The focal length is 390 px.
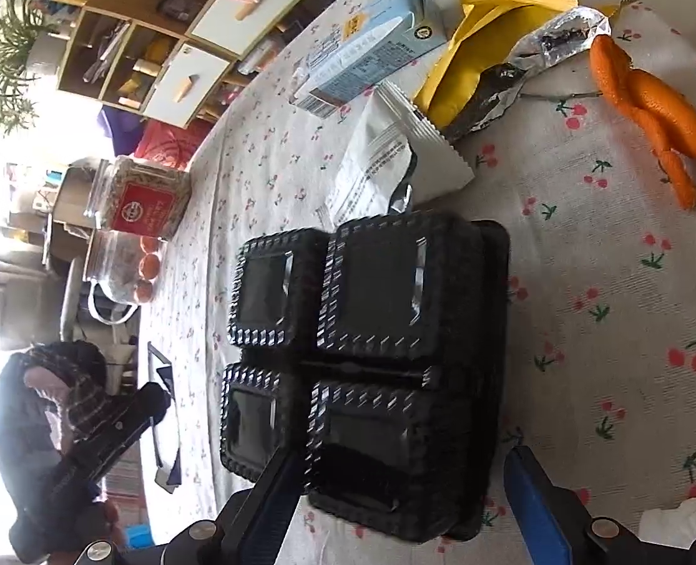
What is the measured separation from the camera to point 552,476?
0.11 meters

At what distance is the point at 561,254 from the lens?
128 mm

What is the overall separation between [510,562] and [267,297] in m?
0.14

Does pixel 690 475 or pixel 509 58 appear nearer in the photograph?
pixel 690 475

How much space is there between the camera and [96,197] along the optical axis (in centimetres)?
44.3

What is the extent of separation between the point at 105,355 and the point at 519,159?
2293 mm

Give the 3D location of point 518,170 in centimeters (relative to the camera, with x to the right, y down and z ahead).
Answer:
(7.1, -5.1, 15.0)

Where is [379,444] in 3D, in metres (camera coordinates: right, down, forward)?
(0.008, 0.046, 0.103)

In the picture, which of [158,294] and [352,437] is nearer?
[352,437]

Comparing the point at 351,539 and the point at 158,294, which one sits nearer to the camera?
the point at 351,539

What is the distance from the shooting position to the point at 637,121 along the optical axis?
0.11m

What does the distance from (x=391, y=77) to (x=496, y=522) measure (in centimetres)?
26.3

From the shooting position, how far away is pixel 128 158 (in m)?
0.47

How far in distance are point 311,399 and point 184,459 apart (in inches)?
12.25

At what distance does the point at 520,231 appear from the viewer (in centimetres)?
14.3

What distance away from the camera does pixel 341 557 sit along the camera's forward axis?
0.561ft

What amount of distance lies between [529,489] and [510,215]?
0.356 feet

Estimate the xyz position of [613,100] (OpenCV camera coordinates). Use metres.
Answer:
(0.096, -0.077, 0.111)

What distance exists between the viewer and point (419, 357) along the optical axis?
0.10 metres

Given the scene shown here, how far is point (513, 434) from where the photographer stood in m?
0.12

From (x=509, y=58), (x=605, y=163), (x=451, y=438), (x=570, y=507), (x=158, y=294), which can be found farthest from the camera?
(x=158, y=294)

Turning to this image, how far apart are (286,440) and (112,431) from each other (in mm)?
142

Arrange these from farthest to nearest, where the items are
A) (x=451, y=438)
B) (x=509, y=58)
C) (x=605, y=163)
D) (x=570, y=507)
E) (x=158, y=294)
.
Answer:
(x=158, y=294)
(x=509, y=58)
(x=605, y=163)
(x=451, y=438)
(x=570, y=507)
